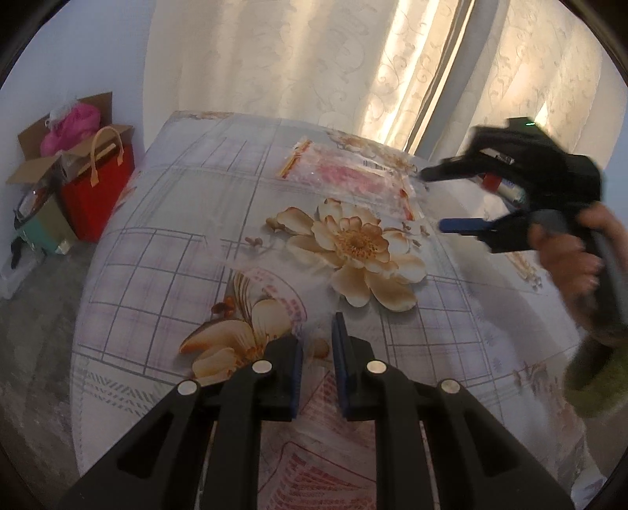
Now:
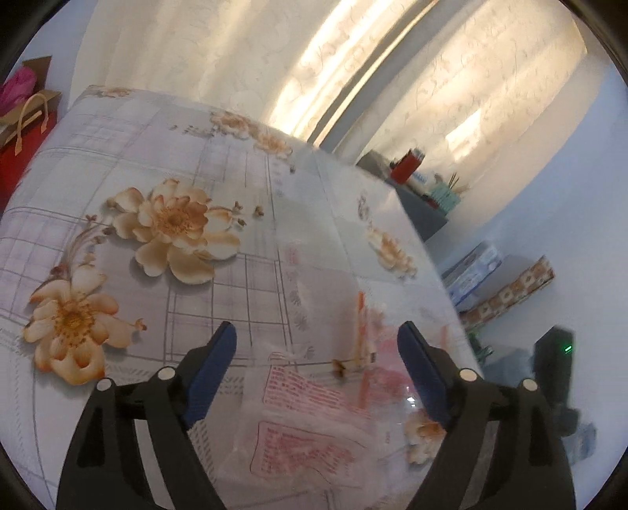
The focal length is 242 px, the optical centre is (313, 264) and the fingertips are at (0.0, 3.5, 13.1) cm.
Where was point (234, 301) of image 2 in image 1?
[439, 325]
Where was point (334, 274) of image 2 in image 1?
[496, 288]
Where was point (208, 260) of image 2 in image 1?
[406, 284]
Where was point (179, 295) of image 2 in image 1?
[393, 324]
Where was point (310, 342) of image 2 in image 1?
[498, 356]
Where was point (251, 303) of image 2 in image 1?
[452, 325]
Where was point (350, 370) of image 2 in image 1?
[524, 378]
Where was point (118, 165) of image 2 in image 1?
[261, 184]
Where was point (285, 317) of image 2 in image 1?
[478, 335]
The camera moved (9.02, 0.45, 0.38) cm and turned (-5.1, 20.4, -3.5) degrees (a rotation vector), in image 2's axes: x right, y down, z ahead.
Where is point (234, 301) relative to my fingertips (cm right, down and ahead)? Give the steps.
Match in image 1: (439, 325)
Lens distortion: too large to triangulate
Depth by eye ≈ 17.5 cm
Right of the camera ≈ -6.1 cm
Down from the camera ≈ 2.9 cm
From the fingertips = (right, down, depth) − fingertips = (-6.1, 2.9, 17.5) − (0.0, 3.5, 13.1) = (-6.1, -0.6, 4.4) cm
Is that point where the fingertips would close? no
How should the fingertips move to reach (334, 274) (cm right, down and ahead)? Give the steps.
Match in image 1: (496, 288)
Lens distortion: too large to triangulate
Depth by eye ≈ 26.1 cm
Right of the camera = (x − centre x) × depth / focal length = (334 − 313) × 26.1 / 242 = 2.3 cm
Down from the camera = (y − centre y) × depth / focal length = (274 − 264) × 26.1 / 242 = 1.1 cm
From the fingertips = (right, down, depth) − fingertips = (2.3, 1.1, 26.1) − (0.0, 3.5, 13.1) = (2.3, -2.4, 13.0) cm
Is that point where the fingertips would close? no
